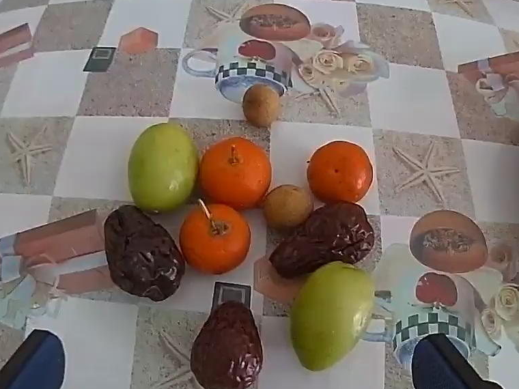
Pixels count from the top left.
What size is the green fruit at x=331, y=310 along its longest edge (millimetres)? 51mm
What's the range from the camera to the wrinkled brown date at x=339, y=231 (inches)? 7.9in
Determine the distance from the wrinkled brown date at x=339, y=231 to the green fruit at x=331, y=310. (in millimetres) 41mm
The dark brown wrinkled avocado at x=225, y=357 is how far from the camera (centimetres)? 18.0cm
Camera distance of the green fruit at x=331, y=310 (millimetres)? 181mm
